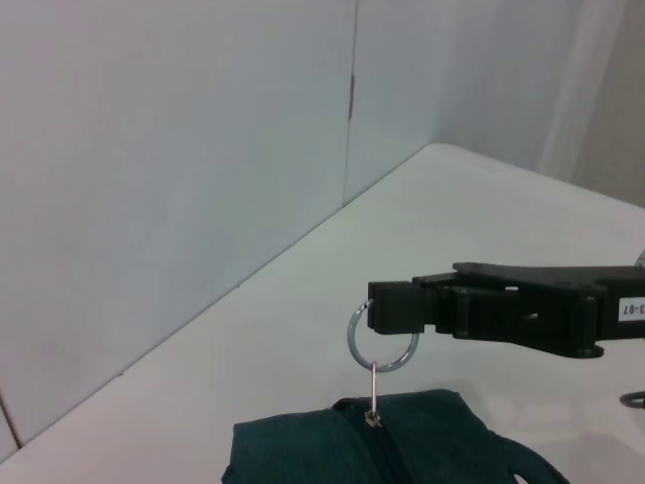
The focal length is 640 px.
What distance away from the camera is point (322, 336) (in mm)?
533

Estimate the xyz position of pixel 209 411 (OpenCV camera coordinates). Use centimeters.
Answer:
(-8.3, 12.4, 46.7)

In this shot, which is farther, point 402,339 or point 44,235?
point 402,339

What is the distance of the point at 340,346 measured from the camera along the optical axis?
526mm

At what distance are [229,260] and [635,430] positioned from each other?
0.342 meters

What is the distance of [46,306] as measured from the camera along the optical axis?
40.3 centimetres

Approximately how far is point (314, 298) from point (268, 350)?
7.4cm

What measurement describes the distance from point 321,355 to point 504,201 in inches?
12.39

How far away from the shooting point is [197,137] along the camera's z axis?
0.450 metres

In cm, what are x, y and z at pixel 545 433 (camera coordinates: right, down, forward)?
(16.1, 13.9, 46.5)

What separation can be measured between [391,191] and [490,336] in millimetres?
482

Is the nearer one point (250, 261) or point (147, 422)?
point (147, 422)

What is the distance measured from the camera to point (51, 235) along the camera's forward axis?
1.255 ft

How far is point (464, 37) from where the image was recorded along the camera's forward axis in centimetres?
75.4

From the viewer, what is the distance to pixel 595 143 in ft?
4.851

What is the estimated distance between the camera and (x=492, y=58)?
0.855m

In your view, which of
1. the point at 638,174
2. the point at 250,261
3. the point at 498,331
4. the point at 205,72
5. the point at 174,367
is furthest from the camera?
the point at 638,174
